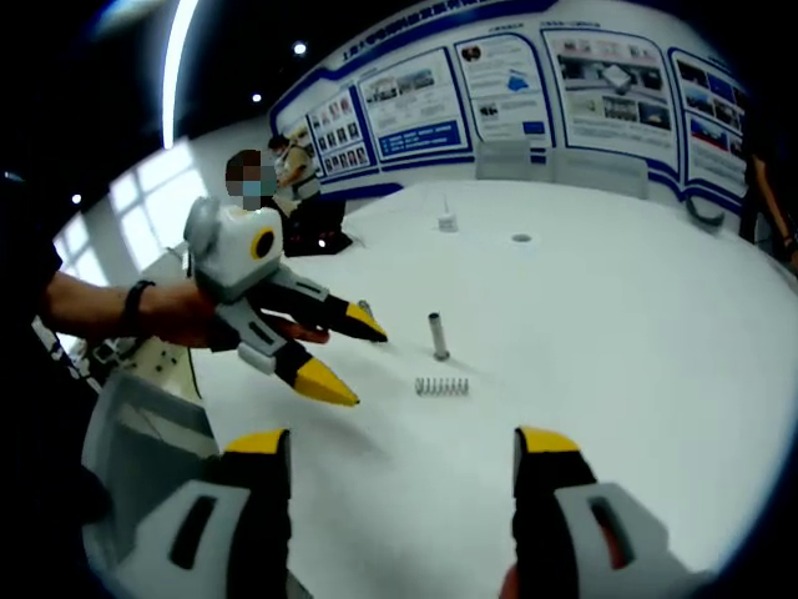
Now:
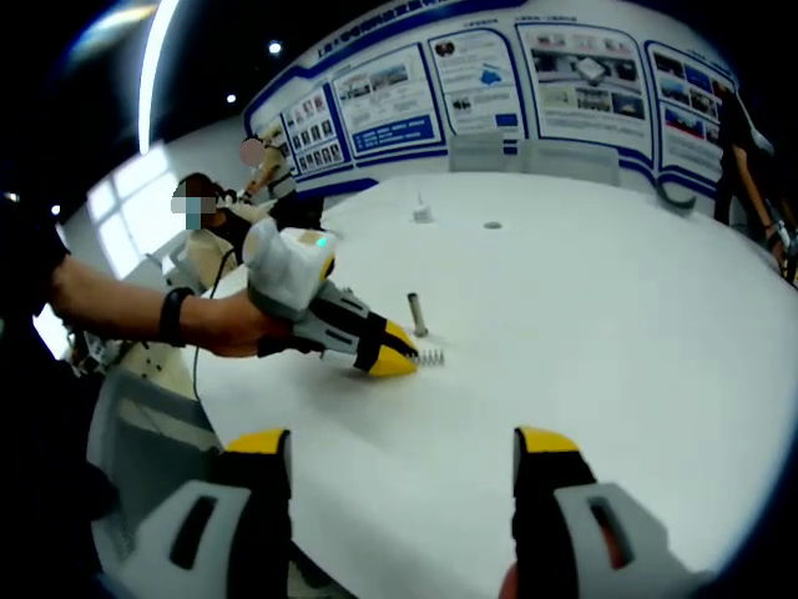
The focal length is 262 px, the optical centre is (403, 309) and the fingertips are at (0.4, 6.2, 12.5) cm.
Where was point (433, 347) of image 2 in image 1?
[456, 375]
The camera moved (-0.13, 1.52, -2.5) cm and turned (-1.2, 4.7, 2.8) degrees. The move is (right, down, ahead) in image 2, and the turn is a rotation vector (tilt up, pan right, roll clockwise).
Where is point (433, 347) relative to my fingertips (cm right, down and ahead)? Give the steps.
Same point in image 1: (456, 375)
Lens distortion: too large to triangulate
Depth ≈ 29.1 cm
Right of the camera = (x - centre x) × depth / focal length = (433 - 403) × 29.1 / 262 = 3.3 cm
Down from the camera = (y - centre y) × depth / focal length = (347 - 309) × 29.1 / 262 = 4.2 cm
Offset = (right, down, depth) - fingertips = (3.3, 4.2, 29.1) - (0.4, 6.2, 12.5) = (2.9, -2.0, 16.6) cm
Between the fingers? no
